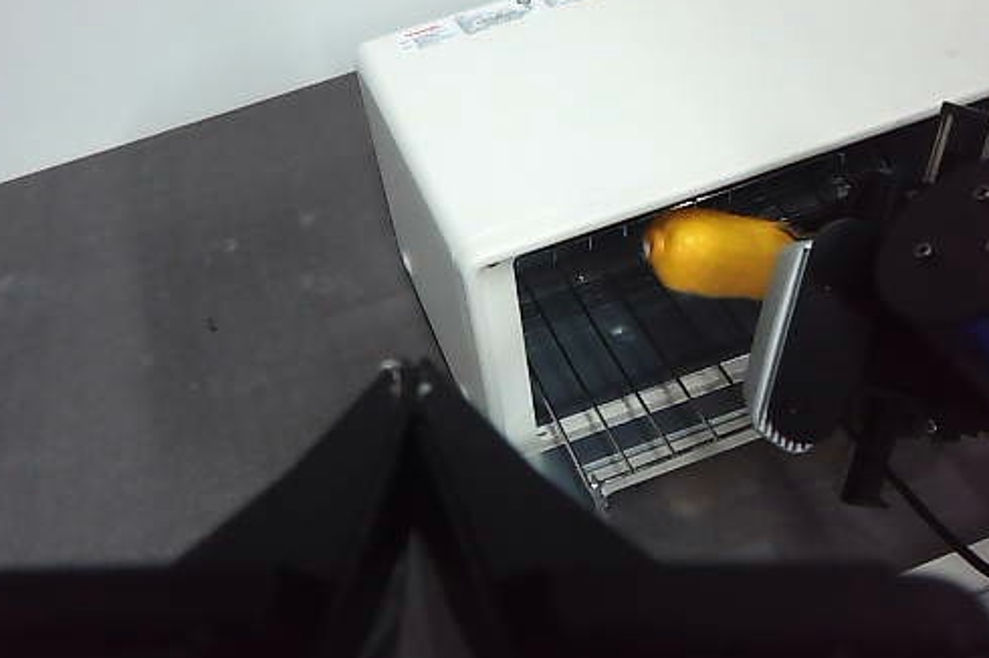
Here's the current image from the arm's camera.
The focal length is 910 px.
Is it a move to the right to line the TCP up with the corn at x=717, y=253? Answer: Yes.
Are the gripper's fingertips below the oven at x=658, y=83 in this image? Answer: Yes.
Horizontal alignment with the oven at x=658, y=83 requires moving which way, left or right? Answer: In this image, the oven at x=658, y=83 sits on the gripper's right.
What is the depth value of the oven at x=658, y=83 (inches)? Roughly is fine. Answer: The oven at x=658, y=83 is at a depth of 18 inches.
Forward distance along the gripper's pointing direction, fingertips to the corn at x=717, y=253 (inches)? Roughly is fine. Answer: The corn at x=717, y=253 lies ahead of the gripper tips, along the gripper axis, by 10 inches.
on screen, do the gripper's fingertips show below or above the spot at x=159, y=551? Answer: The gripper's fingertips appear above the spot at x=159, y=551 in the image.
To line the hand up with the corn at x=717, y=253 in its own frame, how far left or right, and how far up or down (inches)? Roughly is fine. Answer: To line the gripper up with the corn at x=717, y=253 in its own frame, it should move 5 inches right and 3 inches down.
